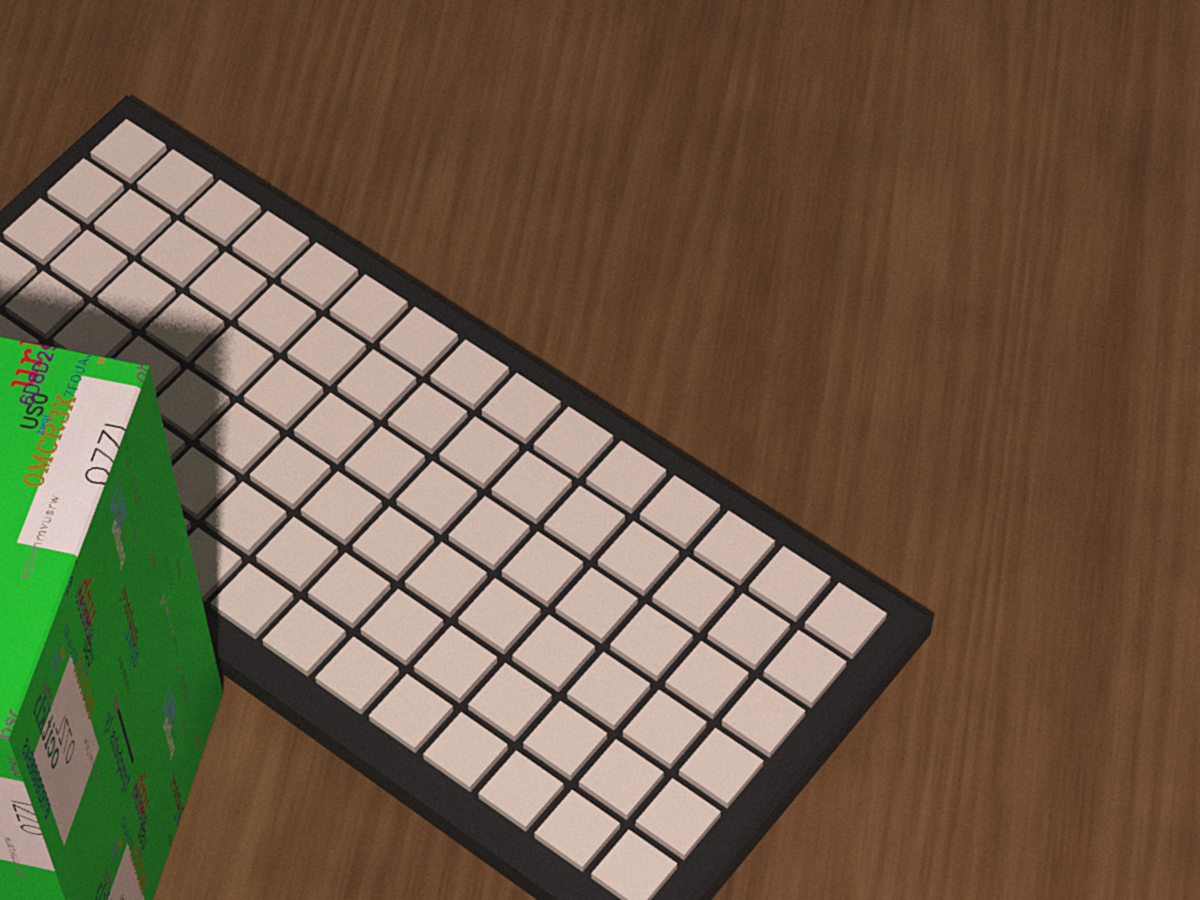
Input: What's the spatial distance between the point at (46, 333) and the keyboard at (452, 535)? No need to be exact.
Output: ~14 centimetres
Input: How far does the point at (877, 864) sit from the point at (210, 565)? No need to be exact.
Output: ~20 centimetres
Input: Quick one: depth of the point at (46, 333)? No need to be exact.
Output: ~93 centimetres
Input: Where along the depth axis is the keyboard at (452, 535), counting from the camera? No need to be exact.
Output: ~89 centimetres
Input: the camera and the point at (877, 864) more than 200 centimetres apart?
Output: no
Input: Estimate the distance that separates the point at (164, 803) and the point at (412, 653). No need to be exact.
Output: ~8 centimetres
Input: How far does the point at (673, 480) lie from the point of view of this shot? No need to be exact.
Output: ~90 centimetres
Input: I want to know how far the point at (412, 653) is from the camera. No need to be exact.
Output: ~87 centimetres
